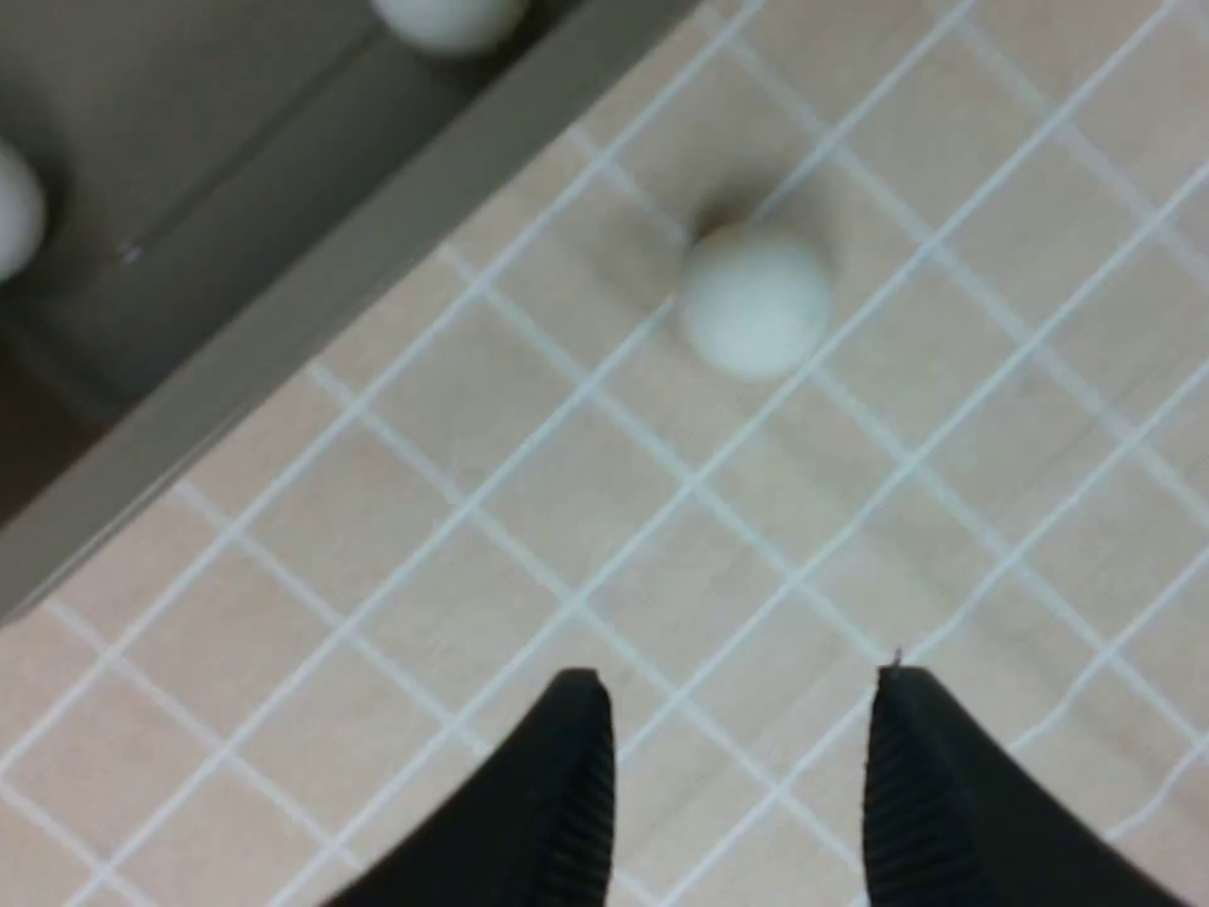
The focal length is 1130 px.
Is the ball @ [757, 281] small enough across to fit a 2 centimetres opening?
No.
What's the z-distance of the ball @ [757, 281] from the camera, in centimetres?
26.8 centimetres.
